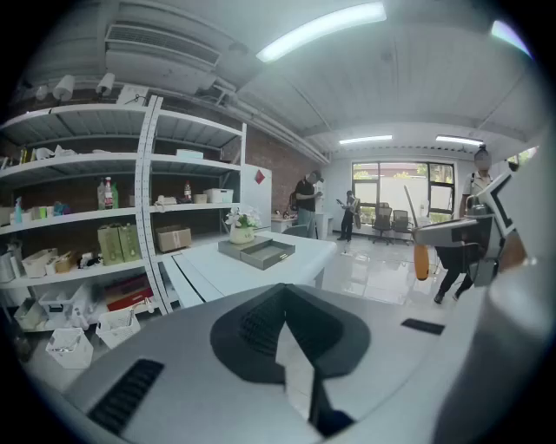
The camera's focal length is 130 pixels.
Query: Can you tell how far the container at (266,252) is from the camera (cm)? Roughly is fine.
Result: 64 cm
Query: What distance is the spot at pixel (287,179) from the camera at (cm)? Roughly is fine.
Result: 319 cm
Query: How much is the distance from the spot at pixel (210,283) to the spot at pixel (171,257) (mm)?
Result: 328 mm
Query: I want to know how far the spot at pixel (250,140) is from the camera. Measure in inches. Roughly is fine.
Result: 88 in
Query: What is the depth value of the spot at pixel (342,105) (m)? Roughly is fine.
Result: 1.86 m
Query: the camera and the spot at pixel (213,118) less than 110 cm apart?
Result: No
